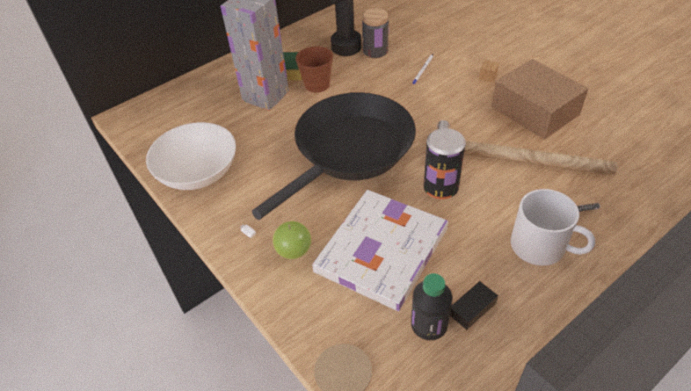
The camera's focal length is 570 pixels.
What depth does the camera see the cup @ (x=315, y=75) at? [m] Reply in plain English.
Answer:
The depth is 1.240 meters.
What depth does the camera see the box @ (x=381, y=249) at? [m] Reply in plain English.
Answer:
The depth is 0.953 meters.
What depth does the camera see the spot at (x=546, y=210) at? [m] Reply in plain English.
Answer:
The depth is 0.969 meters.
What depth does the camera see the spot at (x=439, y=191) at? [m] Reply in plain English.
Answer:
The depth is 1.033 meters.
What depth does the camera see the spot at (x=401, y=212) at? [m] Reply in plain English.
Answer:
The depth is 1.005 meters.
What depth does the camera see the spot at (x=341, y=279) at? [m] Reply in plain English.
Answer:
The depth is 0.924 meters.
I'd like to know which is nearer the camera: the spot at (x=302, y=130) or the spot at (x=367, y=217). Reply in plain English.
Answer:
The spot at (x=367, y=217), it seems.
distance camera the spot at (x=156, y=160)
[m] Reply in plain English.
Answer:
1.113 meters from the camera.
